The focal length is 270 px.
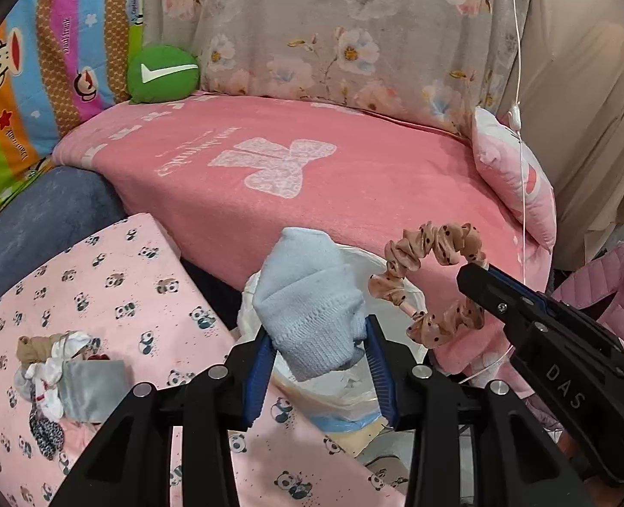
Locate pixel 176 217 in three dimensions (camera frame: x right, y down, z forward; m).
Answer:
(-0.286, -0.076, 0.504)

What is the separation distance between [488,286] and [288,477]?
24.6 cm

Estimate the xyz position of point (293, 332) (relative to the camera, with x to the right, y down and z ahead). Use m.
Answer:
(-0.007, 0.030, 0.097)

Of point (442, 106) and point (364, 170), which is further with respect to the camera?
point (442, 106)

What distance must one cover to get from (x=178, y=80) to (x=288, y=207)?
971 millimetres

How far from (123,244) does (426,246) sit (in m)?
0.457

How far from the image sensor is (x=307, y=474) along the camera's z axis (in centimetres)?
19.4

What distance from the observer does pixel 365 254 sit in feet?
1.322

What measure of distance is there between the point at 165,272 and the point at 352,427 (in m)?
0.338

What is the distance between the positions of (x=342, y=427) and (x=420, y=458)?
0.297 meters

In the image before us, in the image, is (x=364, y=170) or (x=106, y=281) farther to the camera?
(x=364, y=170)

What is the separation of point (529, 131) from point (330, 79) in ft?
2.410

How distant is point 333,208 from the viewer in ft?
1.432

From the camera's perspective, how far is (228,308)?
23.10 inches

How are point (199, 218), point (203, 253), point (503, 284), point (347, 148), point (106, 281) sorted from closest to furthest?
point (503, 284)
point (106, 281)
point (199, 218)
point (203, 253)
point (347, 148)

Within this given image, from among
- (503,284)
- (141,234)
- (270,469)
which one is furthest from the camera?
(141,234)

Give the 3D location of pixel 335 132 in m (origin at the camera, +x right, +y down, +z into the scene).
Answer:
(0.064, -0.337, 0.680)

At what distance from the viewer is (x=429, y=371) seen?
7.2cm

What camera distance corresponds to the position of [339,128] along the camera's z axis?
703 mm

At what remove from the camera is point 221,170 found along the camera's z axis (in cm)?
47.3

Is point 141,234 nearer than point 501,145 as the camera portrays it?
Yes

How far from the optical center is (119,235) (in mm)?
389

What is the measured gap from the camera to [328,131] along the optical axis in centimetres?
68.0
